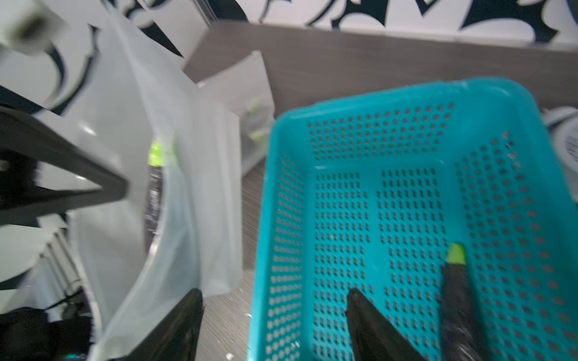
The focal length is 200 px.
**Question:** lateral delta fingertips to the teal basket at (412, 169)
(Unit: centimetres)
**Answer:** 19.7 cm to the right

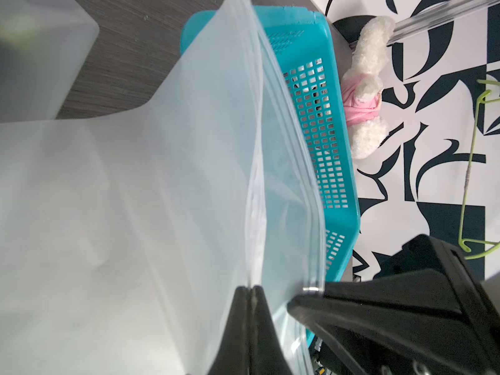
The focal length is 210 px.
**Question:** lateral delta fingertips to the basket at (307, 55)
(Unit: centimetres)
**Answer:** 9.2 cm to the right

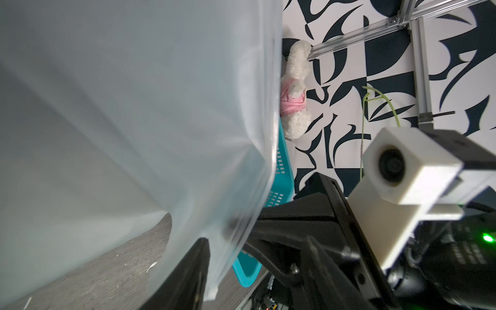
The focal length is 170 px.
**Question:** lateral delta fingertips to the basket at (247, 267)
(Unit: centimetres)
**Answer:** 0.9 cm to the left

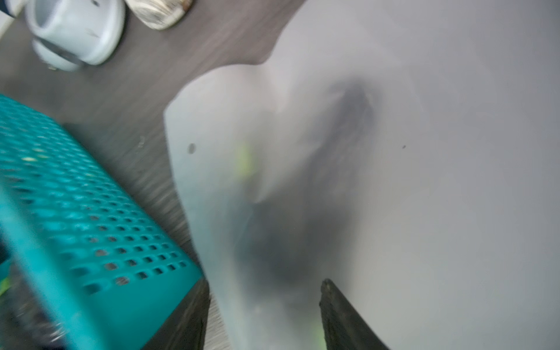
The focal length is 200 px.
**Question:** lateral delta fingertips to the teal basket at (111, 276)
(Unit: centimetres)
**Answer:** 8.9 cm to the left

